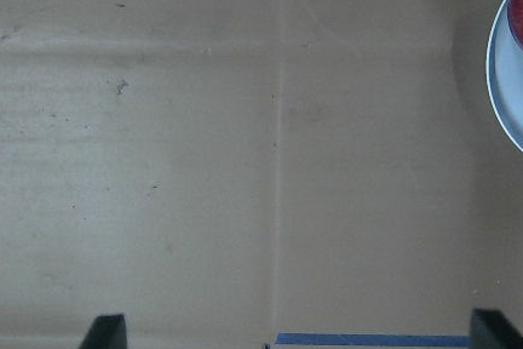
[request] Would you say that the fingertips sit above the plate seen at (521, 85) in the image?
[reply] no
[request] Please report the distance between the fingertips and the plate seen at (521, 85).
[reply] 13 inches
